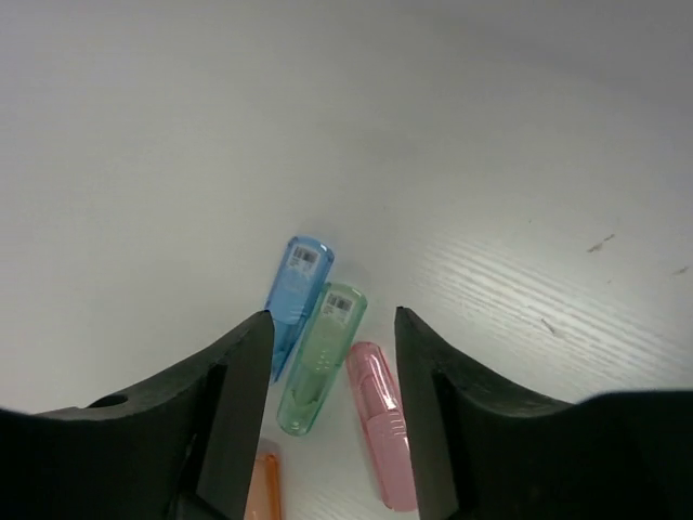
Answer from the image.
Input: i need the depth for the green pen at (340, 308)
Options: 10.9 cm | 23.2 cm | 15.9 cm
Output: 23.2 cm
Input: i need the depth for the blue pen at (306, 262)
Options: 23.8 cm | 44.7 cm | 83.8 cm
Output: 23.8 cm
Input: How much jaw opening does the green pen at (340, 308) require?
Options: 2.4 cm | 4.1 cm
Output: 2.4 cm
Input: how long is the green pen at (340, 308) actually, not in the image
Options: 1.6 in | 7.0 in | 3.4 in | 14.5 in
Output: 3.4 in
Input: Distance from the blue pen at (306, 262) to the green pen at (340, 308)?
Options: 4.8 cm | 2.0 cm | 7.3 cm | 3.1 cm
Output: 3.1 cm
